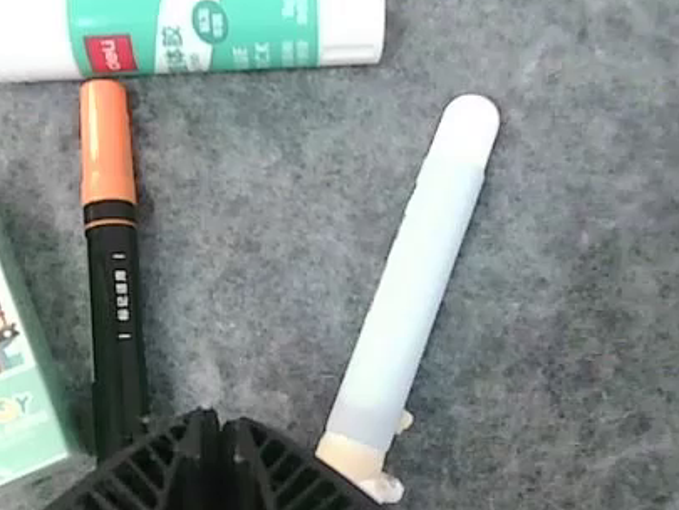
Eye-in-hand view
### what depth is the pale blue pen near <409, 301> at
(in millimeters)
142

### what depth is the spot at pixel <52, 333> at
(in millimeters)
145

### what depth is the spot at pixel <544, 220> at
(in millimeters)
155

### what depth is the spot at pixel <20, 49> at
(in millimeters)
144

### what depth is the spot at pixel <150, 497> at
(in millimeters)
103

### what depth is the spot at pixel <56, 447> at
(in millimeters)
125

